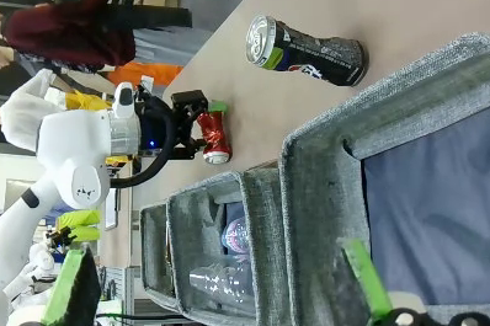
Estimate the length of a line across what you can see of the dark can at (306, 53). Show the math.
Real size ≈ 14.1 cm
Edges: (247, 37), (367, 70)
Size in pixels = √((367 - 247)² + (70 - 37)²) = 124 px
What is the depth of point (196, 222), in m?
0.813
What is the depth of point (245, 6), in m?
0.811
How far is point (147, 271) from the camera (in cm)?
108.7
